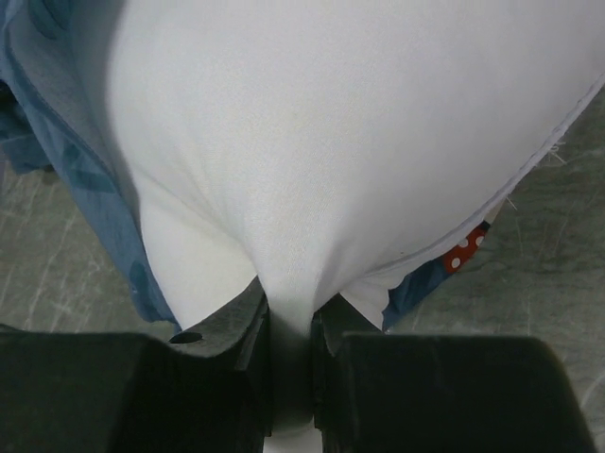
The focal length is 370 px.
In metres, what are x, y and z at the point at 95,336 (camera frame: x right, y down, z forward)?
(-0.020, 0.010, 0.034)

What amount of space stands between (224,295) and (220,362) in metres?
0.10

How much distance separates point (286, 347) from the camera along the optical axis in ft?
0.34

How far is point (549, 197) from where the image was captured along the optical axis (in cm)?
31.5

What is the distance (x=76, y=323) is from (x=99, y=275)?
0.08m

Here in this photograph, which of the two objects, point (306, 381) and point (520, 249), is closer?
point (306, 381)

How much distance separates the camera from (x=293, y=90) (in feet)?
0.44

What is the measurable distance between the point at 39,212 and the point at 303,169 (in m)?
0.63

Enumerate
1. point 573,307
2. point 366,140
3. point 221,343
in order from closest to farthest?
1. point 221,343
2. point 366,140
3. point 573,307

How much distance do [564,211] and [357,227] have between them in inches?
10.93

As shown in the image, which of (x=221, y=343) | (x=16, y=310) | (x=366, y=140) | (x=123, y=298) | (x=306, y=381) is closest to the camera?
(x=221, y=343)

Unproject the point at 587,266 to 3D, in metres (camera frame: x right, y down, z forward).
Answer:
(0.227, 0.034, 0.300)

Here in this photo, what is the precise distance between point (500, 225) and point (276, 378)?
28.9 centimetres

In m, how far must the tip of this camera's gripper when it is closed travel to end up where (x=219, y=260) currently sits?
0.03

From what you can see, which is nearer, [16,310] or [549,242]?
[549,242]

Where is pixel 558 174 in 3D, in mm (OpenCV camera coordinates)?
(212, -43, 314)

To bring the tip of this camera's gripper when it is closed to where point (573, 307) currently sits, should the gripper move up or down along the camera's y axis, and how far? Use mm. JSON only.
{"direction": "down", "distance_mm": 49}

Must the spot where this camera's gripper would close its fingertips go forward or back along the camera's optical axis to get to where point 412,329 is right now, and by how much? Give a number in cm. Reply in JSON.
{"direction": "forward", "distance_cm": 20.0}

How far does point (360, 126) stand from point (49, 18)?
7.24 inches

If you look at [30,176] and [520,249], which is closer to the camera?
[520,249]

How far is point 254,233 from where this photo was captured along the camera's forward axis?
0.377 feet

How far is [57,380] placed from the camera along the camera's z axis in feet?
0.10

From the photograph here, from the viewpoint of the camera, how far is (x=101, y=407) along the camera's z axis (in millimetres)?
30

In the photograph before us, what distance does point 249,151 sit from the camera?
130mm

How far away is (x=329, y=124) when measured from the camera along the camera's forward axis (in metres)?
0.13

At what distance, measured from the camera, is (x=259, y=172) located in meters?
0.12

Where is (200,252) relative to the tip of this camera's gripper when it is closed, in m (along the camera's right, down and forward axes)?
(-0.042, -0.006, 0.012)
